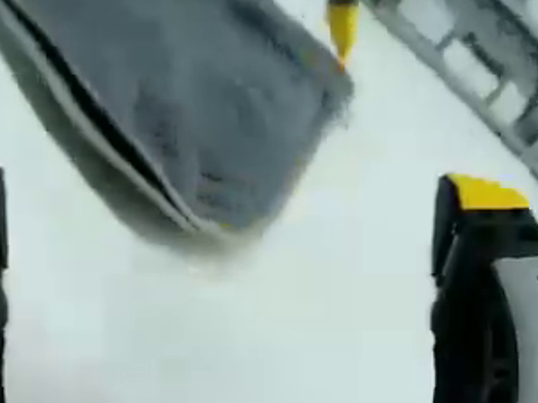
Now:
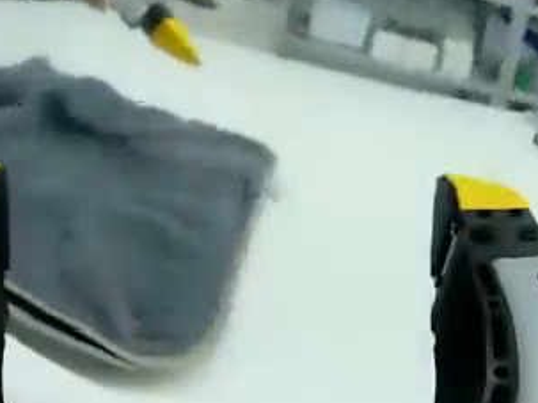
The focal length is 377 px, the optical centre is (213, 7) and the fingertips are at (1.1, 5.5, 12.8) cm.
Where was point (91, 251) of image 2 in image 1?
[178, 90]
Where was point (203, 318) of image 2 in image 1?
[258, 204]
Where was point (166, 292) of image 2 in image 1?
[236, 162]
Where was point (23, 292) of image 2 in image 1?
[99, 104]
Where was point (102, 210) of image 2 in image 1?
[197, 58]
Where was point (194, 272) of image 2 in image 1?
[264, 153]
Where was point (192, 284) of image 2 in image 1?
[260, 165]
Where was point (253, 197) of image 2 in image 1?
[328, 111]
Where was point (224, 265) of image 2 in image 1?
[290, 159]
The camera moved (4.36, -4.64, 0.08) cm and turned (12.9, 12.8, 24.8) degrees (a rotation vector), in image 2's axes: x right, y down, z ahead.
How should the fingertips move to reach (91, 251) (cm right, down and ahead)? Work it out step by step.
Match in image 1: (178, 90)
Lens distortion: too large to triangulate
Estimated depth: about 19.5 cm
Right of the camera: about -7.8 cm
Down from the camera: about 15.6 cm
Offset = (right, down, depth) - fingertips = (-7.8, 15.6, 19.5) - (1.1, 5.5, 12.8) = (-8.9, 10.1, 6.7) cm
Between the fingers? no
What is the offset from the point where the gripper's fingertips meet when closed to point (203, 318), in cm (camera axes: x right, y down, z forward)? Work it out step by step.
Match in image 1: (258, 204)
Lens distortion: too large to triangulate
Estimated depth: about 15.8 cm
Right of the camera: about -0.6 cm
Down from the camera: about 17.5 cm
Offset = (right, down, depth) - fingertips = (-0.6, 17.5, 15.8) - (1.1, 5.5, 12.8) = (-1.7, 12.0, 3.0) cm
Between the fingers? no
